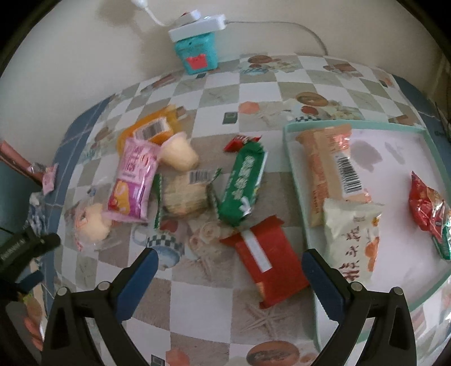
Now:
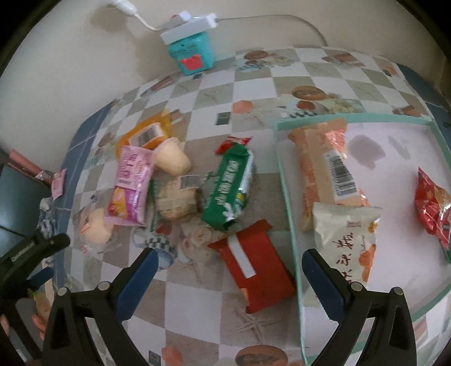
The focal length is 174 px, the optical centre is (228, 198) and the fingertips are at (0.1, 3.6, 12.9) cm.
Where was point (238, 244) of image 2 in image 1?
[253, 238]
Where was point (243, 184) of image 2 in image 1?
[259, 180]
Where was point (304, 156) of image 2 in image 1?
[314, 156]
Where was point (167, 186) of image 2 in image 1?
[174, 181]
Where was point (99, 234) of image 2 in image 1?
[97, 230]
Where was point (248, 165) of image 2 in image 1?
[263, 161]
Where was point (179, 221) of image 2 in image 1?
[186, 218]
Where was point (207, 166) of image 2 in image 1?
[215, 163]
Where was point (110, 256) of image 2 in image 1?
[105, 255]
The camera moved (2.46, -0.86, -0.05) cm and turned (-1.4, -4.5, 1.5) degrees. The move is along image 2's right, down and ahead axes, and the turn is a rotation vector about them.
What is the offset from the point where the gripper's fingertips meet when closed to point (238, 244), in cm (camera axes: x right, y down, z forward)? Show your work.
In image 1: (253, 238)
Lens distortion: small
Without the rotation = (253, 238) rotated by (1.4, 4.5, -1.5) degrees = (268, 233)
Disparity in x = 268 - 238 = 30 px
Pixels from centre = 268 - 228 = 40 px
Depth = (focal length * move right - pixels from centre * move ahead) / disparity = (174 * 2.46 - 40 * (-0.05)) / 30 = (428.04 - (-2)) / 30 = 430.04 / 30 = 14.3 cm
Right of the camera = (x - centre x) * depth / focal length = (238 - 228) * 14.3 / 174 = 0.8 cm
Down from the camera = (y - centre y) * depth / focal length = (244 - 198) * 14.3 / 174 = 3.8 cm
Offset = (right, down, depth) - fingertips = (0.8, 3.8, 14.3) - (0.1, 3.6, 12.9) = (0.7, 0.2, 1.4) cm
Between the fingers? maybe
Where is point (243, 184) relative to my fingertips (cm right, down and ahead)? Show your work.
In image 1: (259, 180)
Lens distortion: small
Without the rotation = (259, 180) rotated by (1.4, 4.5, -1.5) degrees = (273, 174)
Disparity in x = 273 - 243 = 30 px
Pixels from centre = 273 - 228 = 45 px
Depth = (focal length * move right - pixels from centre * move ahead) / disparity = (174 * 2.46 - 45 * (-0.05)) / 30 = (428.04 - (-2.25)) / 30 = 430.29 / 30 = 14.3 cm
Right of the camera = (x - centre x) * depth / focal length = (243 - 228) * 14.3 / 174 = 1.2 cm
Down from the camera = (y - centre y) * depth / focal length = (184 - 198) * 14.3 / 174 = -1.2 cm
Offset = (right, down, depth) - fingertips = (1.2, -1.2, 14.3) - (0.1, 3.6, 12.9) = (1.1, -4.8, 1.4) cm
Between the fingers? no
